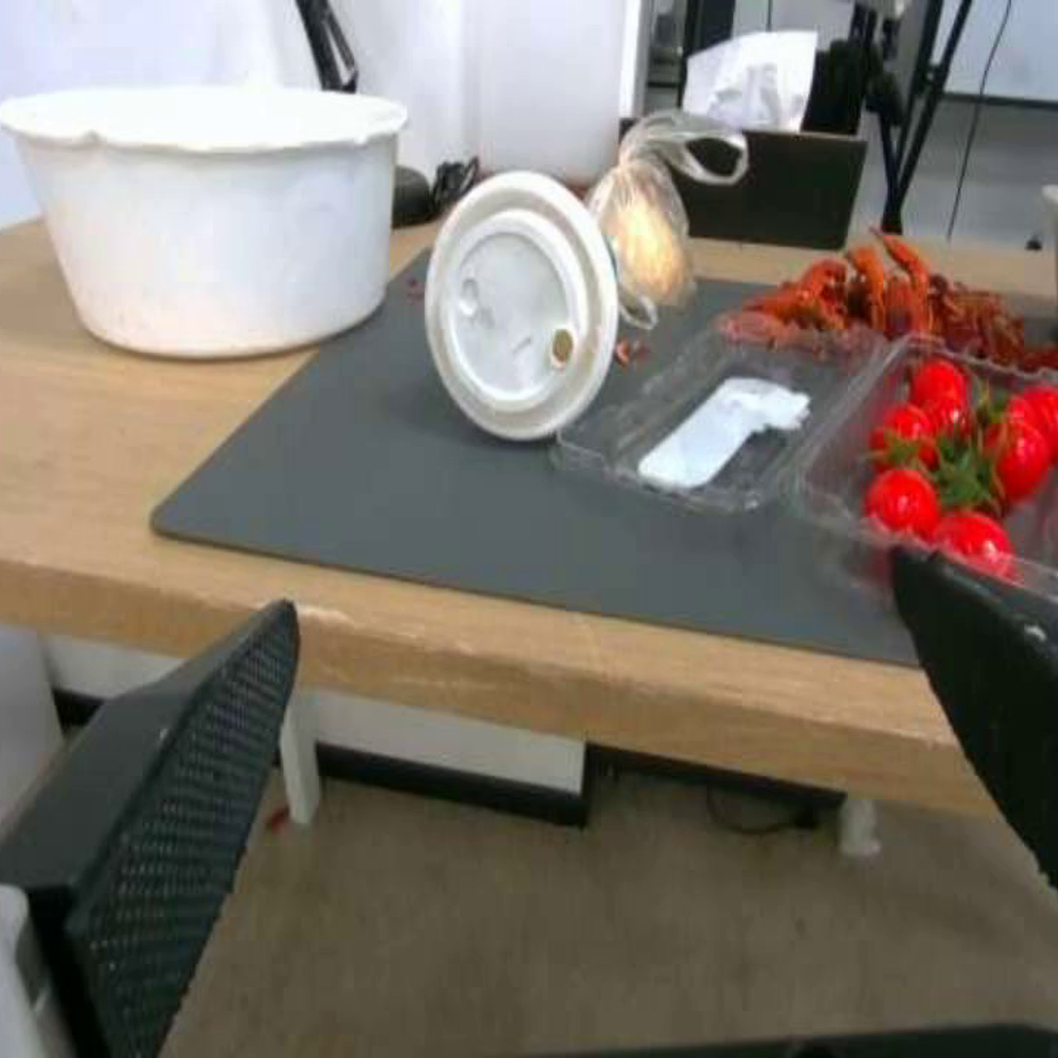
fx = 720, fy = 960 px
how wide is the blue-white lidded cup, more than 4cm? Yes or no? Yes.
